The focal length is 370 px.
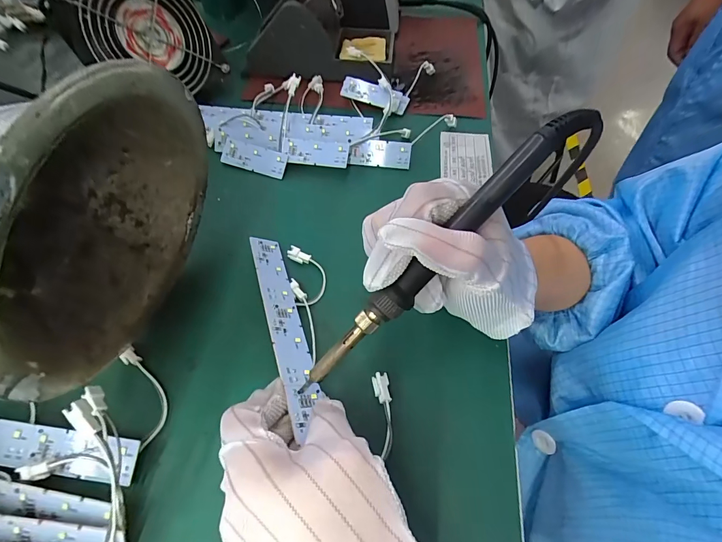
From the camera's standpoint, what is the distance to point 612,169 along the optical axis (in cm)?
143.9

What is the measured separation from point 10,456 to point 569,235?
1.314ft

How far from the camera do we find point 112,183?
0.249m

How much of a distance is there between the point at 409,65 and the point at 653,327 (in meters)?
0.410

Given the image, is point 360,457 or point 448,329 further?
point 448,329

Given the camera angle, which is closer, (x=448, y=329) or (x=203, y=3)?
(x=448, y=329)

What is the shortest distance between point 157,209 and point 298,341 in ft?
0.463

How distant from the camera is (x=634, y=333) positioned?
216 millimetres

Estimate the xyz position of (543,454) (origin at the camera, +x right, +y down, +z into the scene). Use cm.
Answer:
(15.1, 15.1, 30.3)

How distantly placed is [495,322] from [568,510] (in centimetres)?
13.7

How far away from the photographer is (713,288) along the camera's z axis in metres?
0.185

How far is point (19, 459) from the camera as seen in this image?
0.215 metres

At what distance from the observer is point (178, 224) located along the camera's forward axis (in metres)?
0.275

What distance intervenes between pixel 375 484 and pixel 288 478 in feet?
0.116

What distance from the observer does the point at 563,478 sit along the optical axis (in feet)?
0.872

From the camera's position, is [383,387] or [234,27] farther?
[234,27]

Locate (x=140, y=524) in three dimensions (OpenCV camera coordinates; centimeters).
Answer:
(-12.3, 14.2, 20.5)

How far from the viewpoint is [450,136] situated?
38.9cm

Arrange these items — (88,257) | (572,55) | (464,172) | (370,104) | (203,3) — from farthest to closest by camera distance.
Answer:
(572,55) > (203,3) > (370,104) > (464,172) > (88,257)

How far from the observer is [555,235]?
11.51 inches

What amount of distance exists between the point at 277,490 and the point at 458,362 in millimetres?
148

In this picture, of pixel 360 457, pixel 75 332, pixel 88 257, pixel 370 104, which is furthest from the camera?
pixel 370 104

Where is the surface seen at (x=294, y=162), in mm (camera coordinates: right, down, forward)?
(-64, -105, 355)
